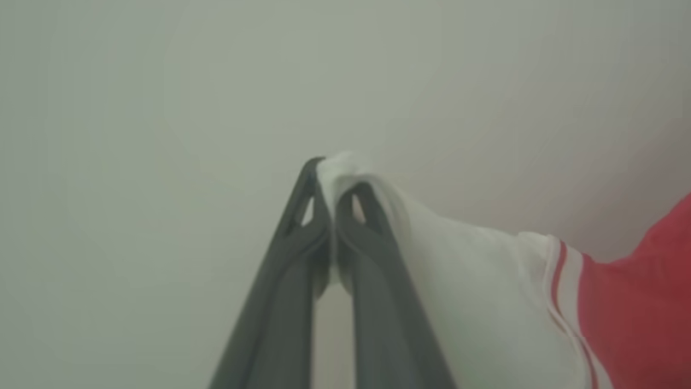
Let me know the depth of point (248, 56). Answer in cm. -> 27.9cm.
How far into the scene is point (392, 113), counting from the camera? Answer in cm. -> 28.5cm.
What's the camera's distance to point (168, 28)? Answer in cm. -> 29.9cm.
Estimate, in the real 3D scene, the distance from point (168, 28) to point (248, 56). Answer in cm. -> 7.4cm.
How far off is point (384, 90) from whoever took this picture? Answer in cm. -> 27.9cm.
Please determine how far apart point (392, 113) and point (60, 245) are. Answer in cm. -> 24.3cm.
